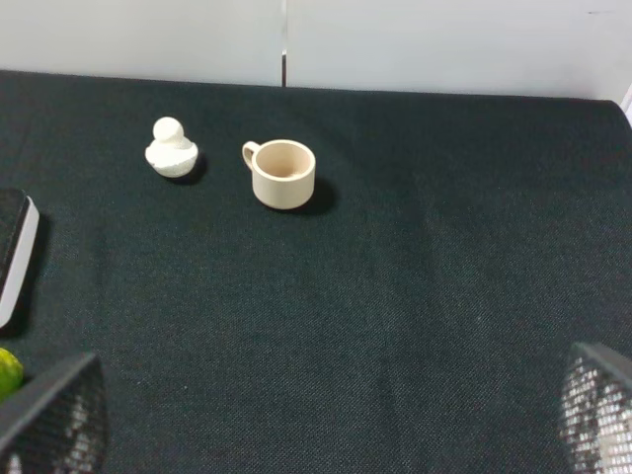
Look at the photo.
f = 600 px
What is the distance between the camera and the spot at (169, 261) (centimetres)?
48.2 centimetres
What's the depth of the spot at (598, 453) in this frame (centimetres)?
11.8 centimetres
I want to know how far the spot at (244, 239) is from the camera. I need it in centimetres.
50.3 centimetres
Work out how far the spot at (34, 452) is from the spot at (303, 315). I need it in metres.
0.359 metres
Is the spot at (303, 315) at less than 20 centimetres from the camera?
No
